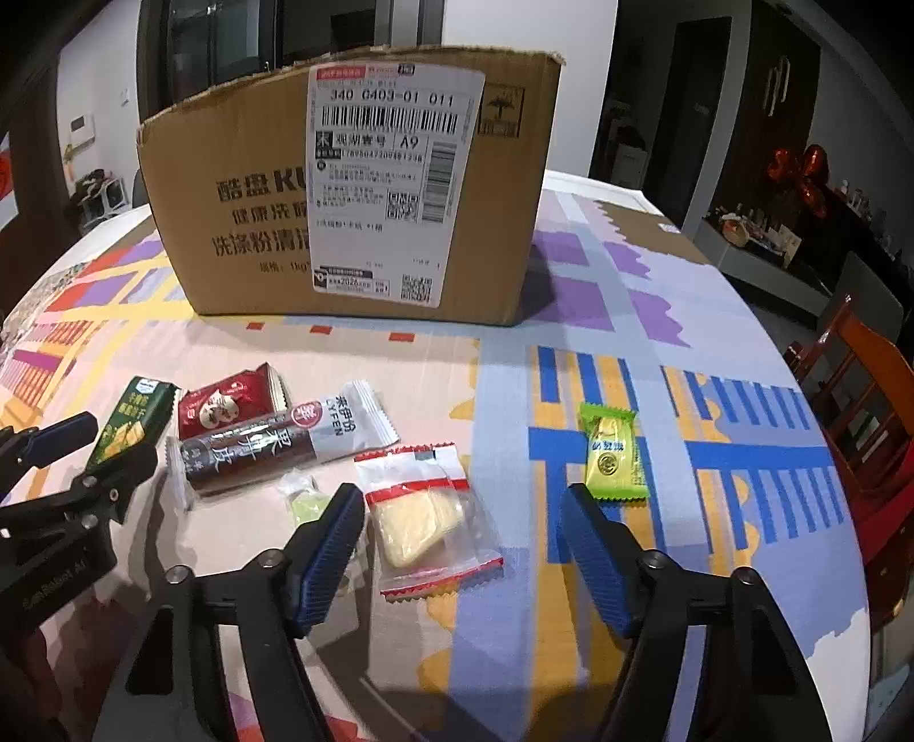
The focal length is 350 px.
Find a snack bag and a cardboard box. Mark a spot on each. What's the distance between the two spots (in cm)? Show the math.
Snack bag: at (436, 539), depth: about 11.5 cm
Cardboard box: at (207, 153), depth: about 11.2 cm
Gap across the image: about 21.2 cm
Depth gap = 11.5 - 11.2 = 0.3 cm
Distance = sqrt(gap across the image^2 + depth gap^2) = sqrt(21.2^2 + 0.3^2) = 21.2 cm
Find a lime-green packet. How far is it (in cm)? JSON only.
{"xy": [614, 475], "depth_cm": 13.7}
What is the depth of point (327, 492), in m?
0.13
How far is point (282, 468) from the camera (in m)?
0.13
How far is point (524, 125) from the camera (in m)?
0.11
